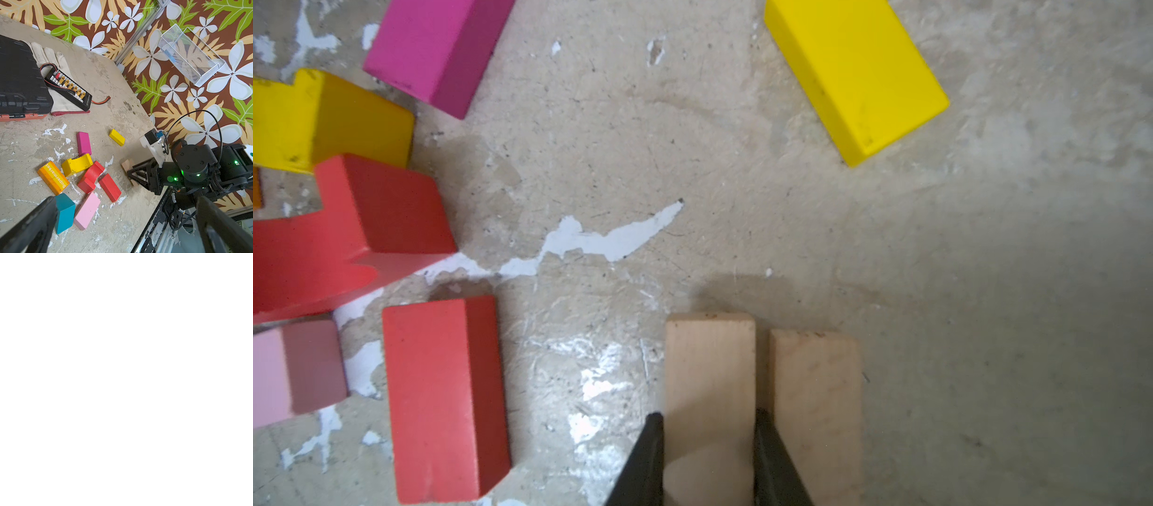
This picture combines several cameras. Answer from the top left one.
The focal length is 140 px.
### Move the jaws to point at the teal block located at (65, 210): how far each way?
104 mm left; 146 mm down

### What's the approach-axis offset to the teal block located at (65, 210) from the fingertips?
96 mm

